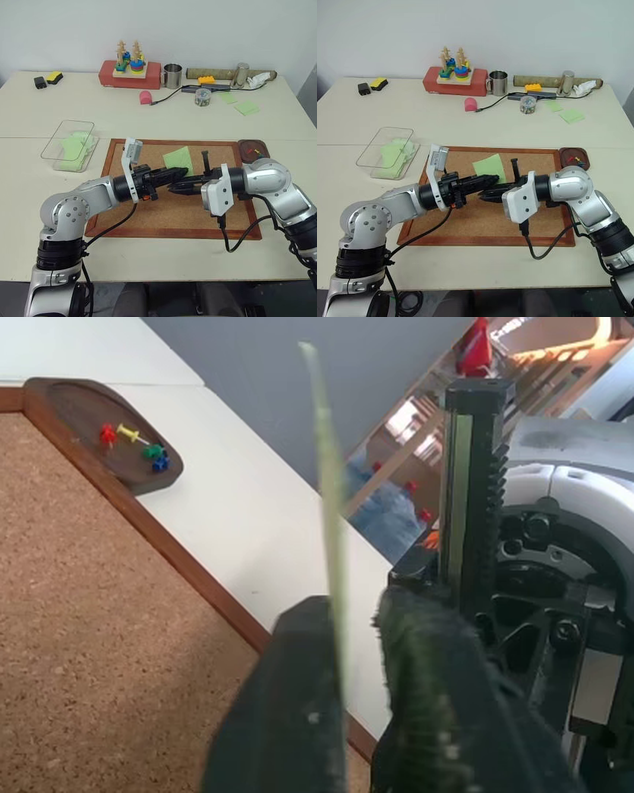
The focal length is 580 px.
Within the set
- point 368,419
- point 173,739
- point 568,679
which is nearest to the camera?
point 568,679

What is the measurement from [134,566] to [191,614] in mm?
35

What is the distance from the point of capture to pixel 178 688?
9.33 inches

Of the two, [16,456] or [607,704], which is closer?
[607,704]

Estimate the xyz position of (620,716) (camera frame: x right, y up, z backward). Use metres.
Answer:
(0.069, -0.037, -0.131)

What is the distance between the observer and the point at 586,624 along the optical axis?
0.423 feet

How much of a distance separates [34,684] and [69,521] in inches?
3.78

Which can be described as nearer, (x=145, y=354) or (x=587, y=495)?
(x=587, y=495)

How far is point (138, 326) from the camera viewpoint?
1.979 feet

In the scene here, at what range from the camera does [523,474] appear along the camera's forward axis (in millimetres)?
154

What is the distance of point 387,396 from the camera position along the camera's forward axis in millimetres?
712

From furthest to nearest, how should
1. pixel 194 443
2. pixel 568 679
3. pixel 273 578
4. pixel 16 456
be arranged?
1. pixel 194 443
2. pixel 273 578
3. pixel 16 456
4. pixel 568 679

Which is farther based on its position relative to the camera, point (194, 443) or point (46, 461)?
point (194, 443)

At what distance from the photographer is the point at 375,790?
0.069 meters

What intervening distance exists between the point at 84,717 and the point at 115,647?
39 millimetres

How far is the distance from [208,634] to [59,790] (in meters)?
0.116

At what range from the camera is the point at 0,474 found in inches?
9.94

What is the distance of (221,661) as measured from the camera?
0.270 m

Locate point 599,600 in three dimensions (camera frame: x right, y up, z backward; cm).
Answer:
(6.5, -1.1, -13.3)

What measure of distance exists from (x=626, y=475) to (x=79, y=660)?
7.49 inches

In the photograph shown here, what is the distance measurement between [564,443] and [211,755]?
0.146 meters

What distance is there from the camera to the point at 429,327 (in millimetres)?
683

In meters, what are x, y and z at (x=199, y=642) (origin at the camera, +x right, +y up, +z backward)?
(-0.055, -0.041, -0.269)
